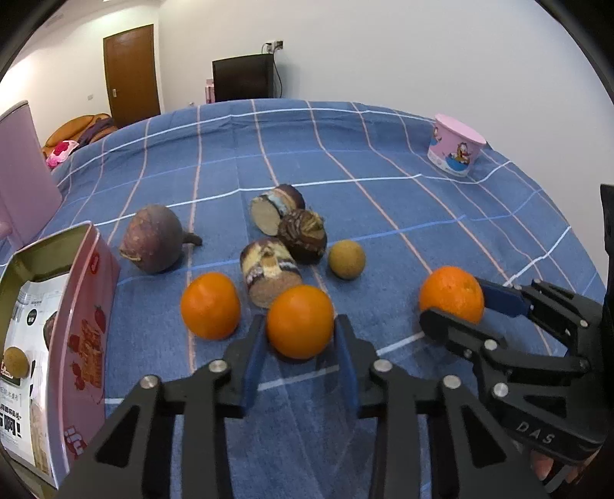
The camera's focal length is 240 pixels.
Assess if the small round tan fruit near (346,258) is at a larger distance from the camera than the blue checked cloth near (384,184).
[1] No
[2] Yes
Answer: 1
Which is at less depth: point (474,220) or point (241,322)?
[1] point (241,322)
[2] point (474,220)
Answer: 1
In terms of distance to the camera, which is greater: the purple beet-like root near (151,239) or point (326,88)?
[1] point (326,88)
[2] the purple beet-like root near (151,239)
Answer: 1
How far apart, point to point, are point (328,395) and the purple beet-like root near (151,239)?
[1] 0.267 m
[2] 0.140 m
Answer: 2
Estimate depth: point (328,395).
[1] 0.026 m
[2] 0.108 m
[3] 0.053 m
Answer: 2
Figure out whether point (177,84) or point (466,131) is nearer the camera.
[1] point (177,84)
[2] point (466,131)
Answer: 2
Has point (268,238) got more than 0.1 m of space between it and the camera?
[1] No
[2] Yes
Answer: 2
